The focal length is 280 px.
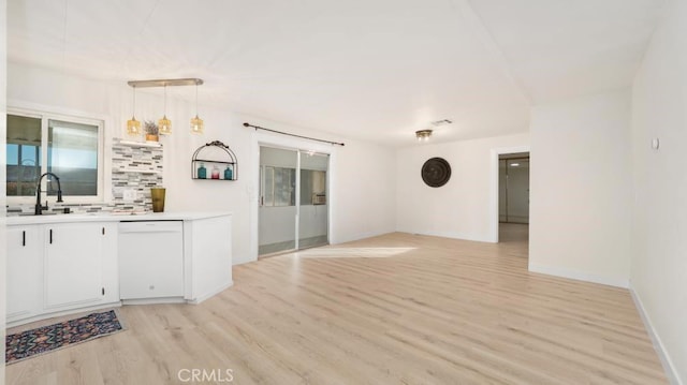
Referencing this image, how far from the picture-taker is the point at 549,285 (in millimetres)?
3490

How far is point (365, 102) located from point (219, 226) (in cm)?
256

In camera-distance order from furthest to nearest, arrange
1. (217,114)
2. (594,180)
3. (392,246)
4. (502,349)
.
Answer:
(392,246), (217,114), (594,180), (502,349)

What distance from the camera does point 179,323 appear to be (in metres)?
2.49

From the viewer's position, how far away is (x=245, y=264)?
4535mm

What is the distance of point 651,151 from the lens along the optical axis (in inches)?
93.3

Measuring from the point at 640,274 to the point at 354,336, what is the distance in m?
2.91

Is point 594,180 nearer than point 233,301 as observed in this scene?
No

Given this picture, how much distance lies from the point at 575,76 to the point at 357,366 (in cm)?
366

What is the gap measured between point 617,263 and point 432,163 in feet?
14.4

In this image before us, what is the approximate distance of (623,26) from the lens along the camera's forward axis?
84.4 inches

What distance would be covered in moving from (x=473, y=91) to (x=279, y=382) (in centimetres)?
366

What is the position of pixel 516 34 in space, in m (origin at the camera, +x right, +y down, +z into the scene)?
(1.41, -1.29, 2.30)

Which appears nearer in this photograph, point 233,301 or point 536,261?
point 233,301

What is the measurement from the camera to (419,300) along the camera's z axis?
3.02 meters

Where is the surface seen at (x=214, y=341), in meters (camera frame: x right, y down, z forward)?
(-1.00, 1.16, 2.19)

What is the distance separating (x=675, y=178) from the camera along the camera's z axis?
1763mm

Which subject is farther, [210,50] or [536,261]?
[536,261]

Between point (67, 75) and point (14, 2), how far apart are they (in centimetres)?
143

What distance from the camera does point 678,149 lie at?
172 cm

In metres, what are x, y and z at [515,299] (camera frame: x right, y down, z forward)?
(1.85, 1.15, 3.03)

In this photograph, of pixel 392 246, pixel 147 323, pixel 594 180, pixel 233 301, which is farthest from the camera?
pixel 392 246

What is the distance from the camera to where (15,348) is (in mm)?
2078
